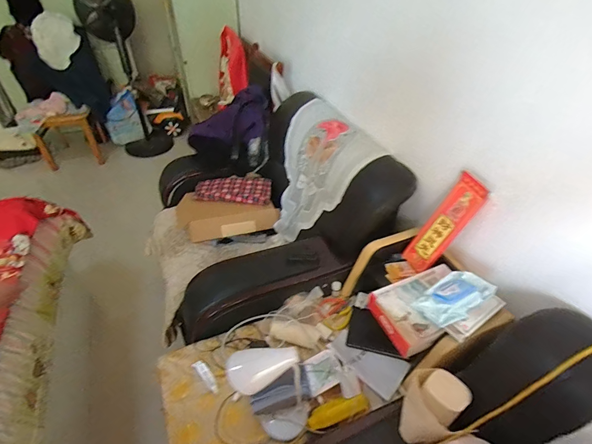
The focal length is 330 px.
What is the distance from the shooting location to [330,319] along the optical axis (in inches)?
41.05

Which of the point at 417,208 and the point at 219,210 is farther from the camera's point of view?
the point at 219,210

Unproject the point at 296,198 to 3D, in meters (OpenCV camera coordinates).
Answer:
(0.002, -0.099, 1.367)

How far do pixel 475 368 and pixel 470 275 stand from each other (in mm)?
229

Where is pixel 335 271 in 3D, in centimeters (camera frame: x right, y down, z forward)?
(13.3, 16.8, 111.6)

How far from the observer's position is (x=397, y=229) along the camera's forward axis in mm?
1154

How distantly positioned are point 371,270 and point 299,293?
0.249 metres

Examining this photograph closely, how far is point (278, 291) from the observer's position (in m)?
1.064

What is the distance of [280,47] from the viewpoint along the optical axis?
1.682 meters

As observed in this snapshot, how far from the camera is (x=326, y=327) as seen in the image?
102.7 centimetres

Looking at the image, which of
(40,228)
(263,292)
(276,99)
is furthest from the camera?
(276,99)

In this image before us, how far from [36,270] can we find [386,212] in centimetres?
110.6

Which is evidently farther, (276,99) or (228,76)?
(228,76)

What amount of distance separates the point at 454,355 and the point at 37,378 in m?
1.065

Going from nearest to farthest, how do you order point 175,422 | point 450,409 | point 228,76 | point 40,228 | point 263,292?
point 450,409, point 175,422, point 263,292, point 40,228, point 228,76

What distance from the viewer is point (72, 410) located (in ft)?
4.871

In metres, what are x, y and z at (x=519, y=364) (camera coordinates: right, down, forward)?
(0.465, 0.296, 0.685)

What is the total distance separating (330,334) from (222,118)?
1.134 metres

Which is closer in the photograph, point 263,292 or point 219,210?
point 263,292

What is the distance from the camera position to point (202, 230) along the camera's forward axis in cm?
134.7

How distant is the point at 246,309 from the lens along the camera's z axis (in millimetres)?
1043

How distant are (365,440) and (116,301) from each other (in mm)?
1457

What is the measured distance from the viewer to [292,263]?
1090 mm
